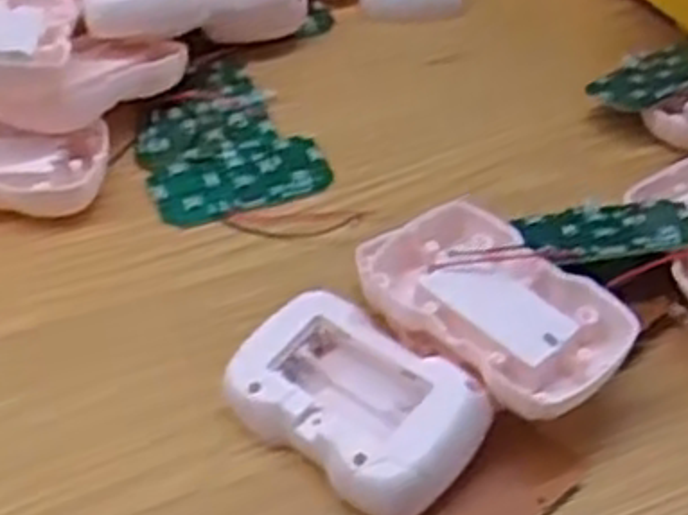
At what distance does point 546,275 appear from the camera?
1.298ft

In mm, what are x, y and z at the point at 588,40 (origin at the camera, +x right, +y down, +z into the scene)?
(122, -109, 562)

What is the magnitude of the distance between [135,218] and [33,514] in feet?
0.46

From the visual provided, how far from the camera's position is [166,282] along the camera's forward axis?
0.45 meters

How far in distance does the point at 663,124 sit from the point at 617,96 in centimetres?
2.5

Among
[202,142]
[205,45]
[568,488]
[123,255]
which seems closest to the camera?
[568,488]

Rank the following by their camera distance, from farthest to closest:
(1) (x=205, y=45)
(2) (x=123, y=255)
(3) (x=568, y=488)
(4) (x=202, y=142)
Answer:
1. (1) (x=205, y=45)
2. (4) (x=202, y=142)
3. (2) (x=123, y=255)
4. (3) (x=568, y=488)

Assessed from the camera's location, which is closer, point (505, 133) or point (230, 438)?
point (230, 438)

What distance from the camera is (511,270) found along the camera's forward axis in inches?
15.67

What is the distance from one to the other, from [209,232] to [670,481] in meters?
0.21

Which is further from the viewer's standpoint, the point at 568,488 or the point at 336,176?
the point at 336,176

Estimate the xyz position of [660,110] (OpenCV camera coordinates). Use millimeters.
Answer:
(140, -66, 497)

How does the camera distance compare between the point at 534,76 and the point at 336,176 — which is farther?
the point at 534,76

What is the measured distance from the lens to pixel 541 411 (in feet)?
1.19

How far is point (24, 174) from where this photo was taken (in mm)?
477

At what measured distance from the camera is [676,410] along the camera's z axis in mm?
385

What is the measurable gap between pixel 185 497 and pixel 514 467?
4.19 inches

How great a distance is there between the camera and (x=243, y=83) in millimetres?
542

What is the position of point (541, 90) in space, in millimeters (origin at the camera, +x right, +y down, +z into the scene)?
(93, -79, 533)

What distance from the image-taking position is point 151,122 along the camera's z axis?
0.52 m

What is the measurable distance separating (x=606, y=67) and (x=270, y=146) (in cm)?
16.5

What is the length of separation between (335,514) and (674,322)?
0.15 meters

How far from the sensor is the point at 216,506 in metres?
0.37
